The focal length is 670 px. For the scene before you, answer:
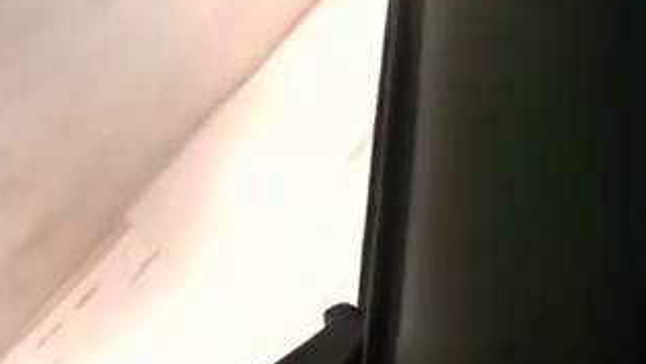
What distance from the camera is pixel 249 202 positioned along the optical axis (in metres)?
0.285

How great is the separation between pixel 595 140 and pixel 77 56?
18.9cm

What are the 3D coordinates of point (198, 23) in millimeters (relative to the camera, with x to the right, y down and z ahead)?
(-41, -55, 246)

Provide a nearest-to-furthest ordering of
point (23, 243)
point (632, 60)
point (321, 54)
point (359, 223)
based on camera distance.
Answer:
point (632, 60) → point (23, 243) → point (321, 54) → point (359, 223)

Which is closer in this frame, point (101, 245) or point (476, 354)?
point (476, 354)

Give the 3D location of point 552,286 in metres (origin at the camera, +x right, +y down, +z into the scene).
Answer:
(0.019, 0.009, 0.052)

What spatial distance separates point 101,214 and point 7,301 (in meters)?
0.037

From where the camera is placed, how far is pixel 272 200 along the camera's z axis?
296 mm

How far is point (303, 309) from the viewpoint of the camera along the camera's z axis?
1.084 ft

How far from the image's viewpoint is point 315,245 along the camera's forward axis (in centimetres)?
32.8

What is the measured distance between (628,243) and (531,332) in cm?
1.1

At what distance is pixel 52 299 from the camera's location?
0.223 m

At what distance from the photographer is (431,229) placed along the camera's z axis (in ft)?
0.204

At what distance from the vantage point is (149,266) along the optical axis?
0.820 feet

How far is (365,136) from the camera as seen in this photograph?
0.342m

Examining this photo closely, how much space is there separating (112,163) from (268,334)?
4.73 inches

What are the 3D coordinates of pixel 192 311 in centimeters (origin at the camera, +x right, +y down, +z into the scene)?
(-4.9, 5.1, 27.2)

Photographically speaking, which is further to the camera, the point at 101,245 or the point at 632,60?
the point at 101,245

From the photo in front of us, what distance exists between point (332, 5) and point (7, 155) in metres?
0.151

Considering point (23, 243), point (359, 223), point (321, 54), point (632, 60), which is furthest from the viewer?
point (359, 223)

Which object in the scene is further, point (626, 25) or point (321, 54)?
point (321, 54)

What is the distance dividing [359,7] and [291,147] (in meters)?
0.075

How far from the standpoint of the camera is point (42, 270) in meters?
0.218
